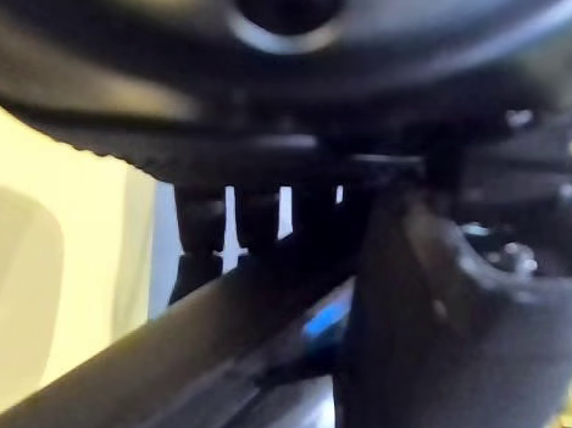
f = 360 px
The distance between the lens and the point at (37, 416) is 5.9 cm.
Looking through the camera, the point at (207, 287) is about 7.9 cm away.
Along the camera's viewing axis, the point at (18, 410) is 6.1 cm out.
Comparing how far the point at (496, 227) and the point at (299, 404) are from the camera, the nearer is the point at (496, 227).
